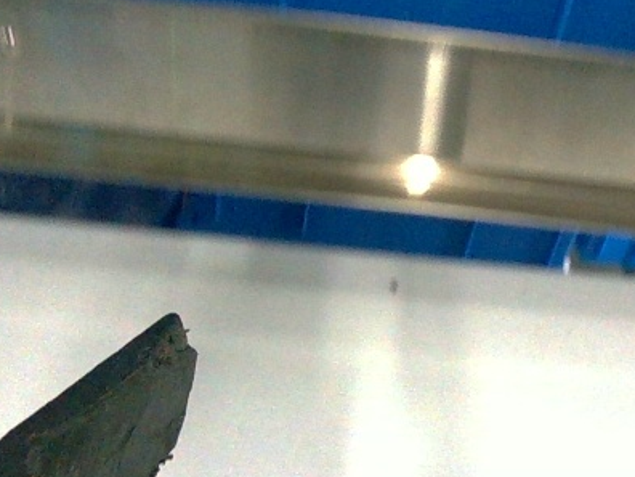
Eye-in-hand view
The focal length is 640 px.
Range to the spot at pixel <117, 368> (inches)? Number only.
3.6
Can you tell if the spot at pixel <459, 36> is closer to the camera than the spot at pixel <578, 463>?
yep
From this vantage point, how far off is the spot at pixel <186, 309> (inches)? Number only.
15.8
